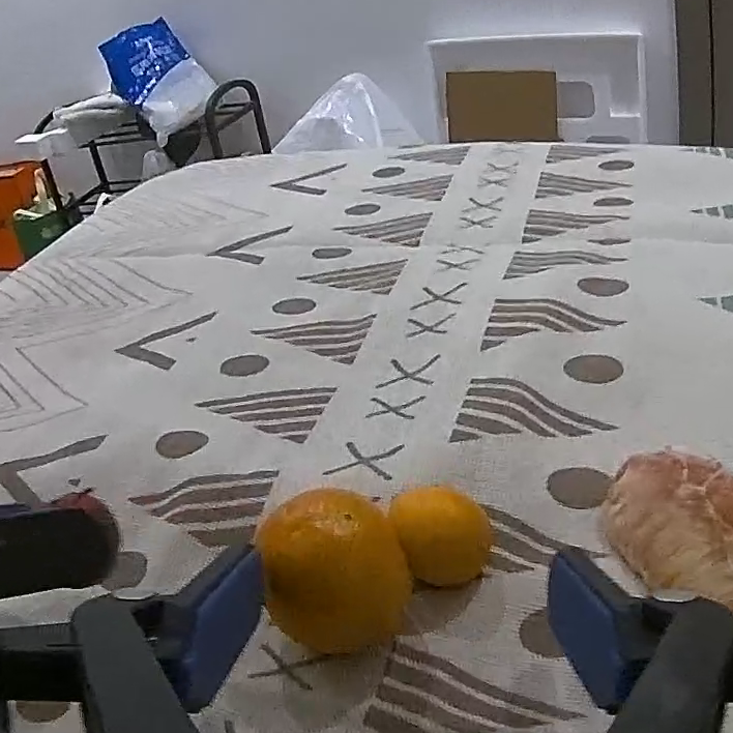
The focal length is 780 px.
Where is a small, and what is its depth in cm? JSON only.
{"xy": [441, 535], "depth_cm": 18.1}
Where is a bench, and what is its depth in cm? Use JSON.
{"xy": [641, 271], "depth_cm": 28.5}
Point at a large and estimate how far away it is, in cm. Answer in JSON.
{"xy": [335, 572], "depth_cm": 16.5}
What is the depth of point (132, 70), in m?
1.65
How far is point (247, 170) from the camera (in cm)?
48.0
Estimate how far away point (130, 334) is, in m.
0.32
